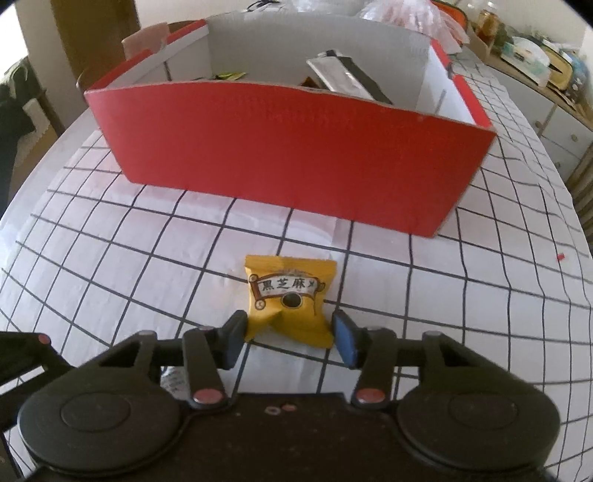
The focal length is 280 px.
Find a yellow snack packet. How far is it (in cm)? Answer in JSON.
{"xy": [287, 288], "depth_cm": 13.9}
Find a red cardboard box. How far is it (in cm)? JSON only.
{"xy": [264, 138], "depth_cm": 15.1}
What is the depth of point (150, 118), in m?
0.15
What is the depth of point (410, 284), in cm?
18.0
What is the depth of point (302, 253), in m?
0.19
